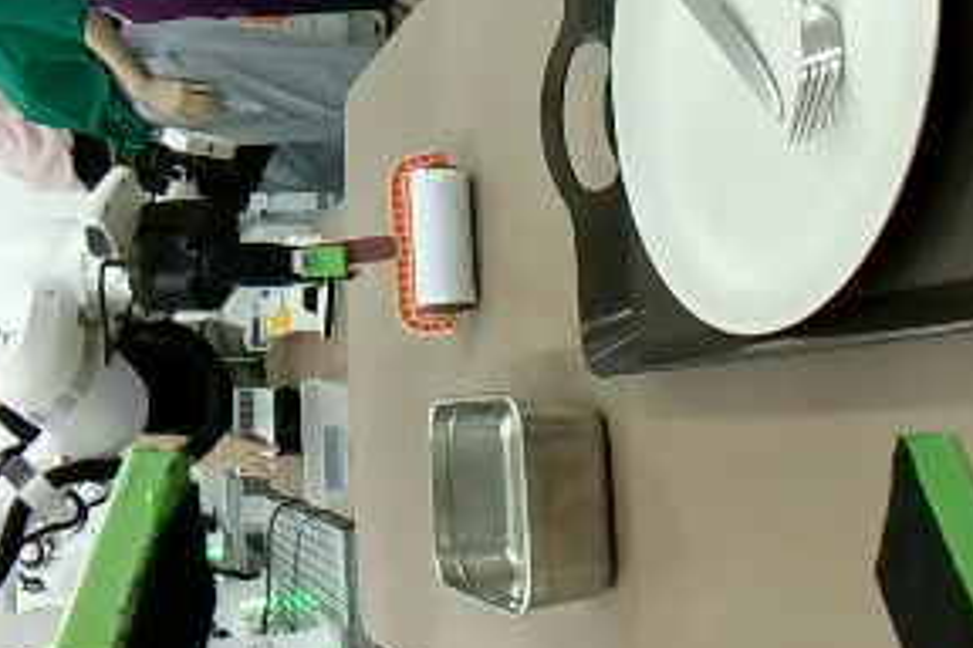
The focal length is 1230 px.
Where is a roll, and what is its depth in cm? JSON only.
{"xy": [440, 194], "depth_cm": 88.9}
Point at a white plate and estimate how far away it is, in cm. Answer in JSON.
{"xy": [755, 221], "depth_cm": 51.7}
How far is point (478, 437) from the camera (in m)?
0.795
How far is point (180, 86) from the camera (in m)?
2.399
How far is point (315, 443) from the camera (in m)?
2.173
